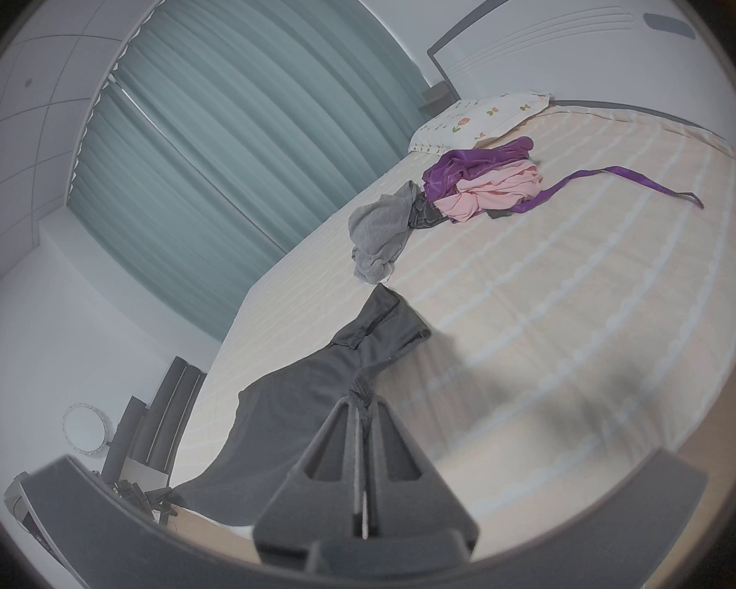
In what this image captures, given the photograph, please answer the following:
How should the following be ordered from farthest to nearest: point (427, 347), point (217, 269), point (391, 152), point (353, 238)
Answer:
point (217, 269)
point (391, 152)
point (353, 238)
point (427, 347)

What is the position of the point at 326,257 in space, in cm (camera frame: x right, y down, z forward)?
(-16.3, -14.5, 82.8)

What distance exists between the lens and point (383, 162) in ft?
4.63

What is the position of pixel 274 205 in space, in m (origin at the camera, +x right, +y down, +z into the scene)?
(-0.729, -0.693, 1.501)

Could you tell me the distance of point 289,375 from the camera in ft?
1.53

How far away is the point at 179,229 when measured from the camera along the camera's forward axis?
1.46m

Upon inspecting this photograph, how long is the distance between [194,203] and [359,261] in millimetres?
1784

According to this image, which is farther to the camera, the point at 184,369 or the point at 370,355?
the point at 184,369

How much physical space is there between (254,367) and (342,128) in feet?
5.01

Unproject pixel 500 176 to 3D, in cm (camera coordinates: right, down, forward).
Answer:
(26.3, -22.8, 34.8)

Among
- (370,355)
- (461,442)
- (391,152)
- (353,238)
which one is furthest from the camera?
(391,152)

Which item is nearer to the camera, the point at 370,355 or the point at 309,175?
the point at 370,355

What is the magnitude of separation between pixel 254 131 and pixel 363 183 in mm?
891

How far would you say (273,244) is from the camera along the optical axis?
5.558 feet

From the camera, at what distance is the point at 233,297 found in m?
1.97

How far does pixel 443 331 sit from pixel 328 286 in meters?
0.42

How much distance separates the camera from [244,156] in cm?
124.1

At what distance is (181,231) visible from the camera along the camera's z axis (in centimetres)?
147.1

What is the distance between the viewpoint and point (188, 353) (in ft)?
6.41

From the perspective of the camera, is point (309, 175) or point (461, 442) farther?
point (309, 175)

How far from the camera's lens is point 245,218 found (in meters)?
1.52

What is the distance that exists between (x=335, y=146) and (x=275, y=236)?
34.05 inches

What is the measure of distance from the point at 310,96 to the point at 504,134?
1.27m
